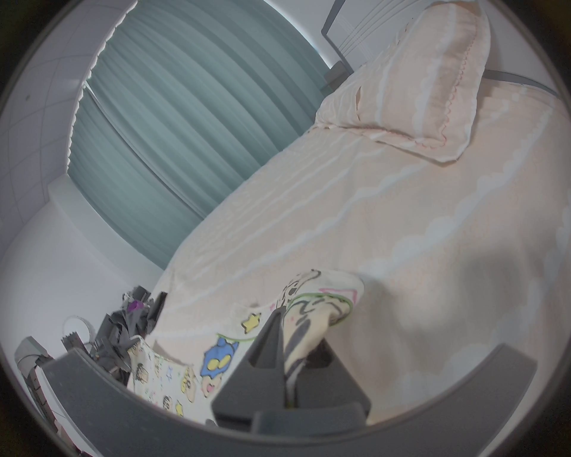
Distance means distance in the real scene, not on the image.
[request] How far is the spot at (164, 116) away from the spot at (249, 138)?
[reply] 818 mm
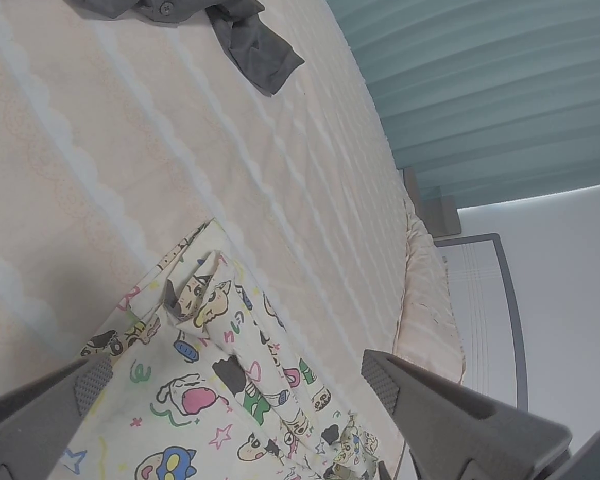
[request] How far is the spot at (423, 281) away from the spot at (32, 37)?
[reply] 1090 mm
